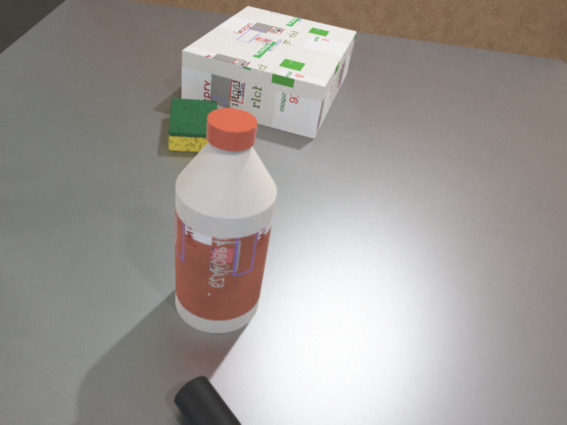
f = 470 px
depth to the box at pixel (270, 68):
585 mm.
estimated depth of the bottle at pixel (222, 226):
289 mm.
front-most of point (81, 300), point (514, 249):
Point (81, 300).
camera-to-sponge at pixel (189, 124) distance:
544 mm.
